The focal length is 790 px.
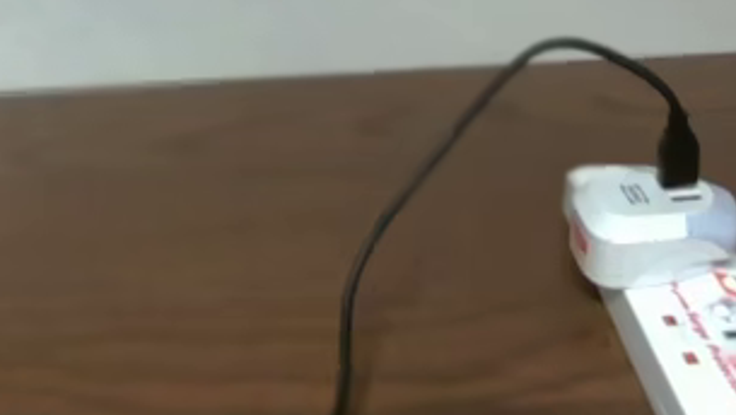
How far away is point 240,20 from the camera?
590 mm

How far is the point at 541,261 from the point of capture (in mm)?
398

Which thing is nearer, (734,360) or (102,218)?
(734,360)

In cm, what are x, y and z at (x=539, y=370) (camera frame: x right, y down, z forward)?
(7.3, 6.9, 33.6)

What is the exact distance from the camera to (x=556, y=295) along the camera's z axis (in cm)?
37.5

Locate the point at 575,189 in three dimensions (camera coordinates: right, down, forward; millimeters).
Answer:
(96, -9, 363)

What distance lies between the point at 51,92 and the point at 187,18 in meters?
0.130

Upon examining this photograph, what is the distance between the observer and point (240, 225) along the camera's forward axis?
1.448 ft

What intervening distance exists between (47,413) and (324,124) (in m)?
0.277

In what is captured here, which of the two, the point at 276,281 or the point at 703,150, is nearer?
the point at 276,281

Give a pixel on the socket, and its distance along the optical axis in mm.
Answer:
[701,338], 309 mm

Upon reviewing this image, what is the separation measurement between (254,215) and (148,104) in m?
0.188

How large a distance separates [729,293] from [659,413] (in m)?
0.062

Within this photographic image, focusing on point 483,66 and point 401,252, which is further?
point 483,66

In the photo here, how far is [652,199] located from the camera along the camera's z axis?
0.335 meters

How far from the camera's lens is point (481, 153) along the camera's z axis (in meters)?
0.497

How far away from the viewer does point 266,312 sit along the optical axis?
1.235ft

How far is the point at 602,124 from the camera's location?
51.9 cm
